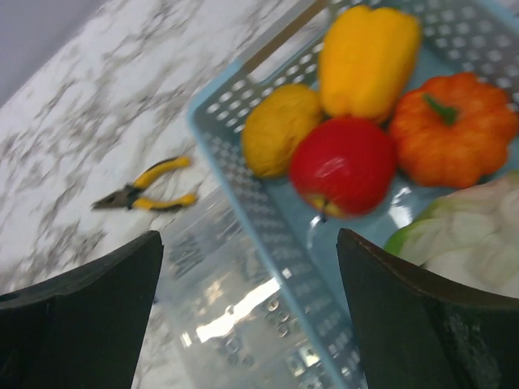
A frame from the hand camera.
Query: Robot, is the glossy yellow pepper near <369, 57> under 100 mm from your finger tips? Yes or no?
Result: no
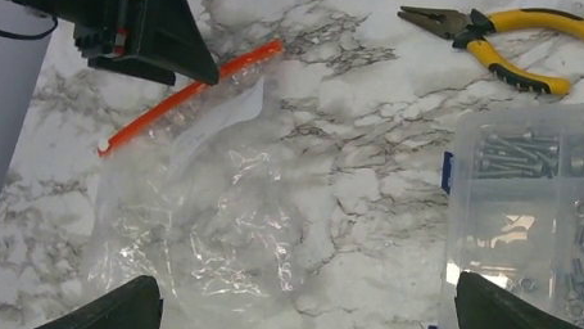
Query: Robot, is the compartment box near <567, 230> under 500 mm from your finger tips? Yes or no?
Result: yes
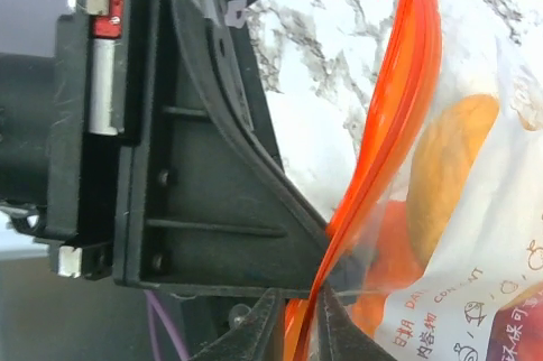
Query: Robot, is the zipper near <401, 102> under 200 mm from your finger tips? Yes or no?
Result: yes
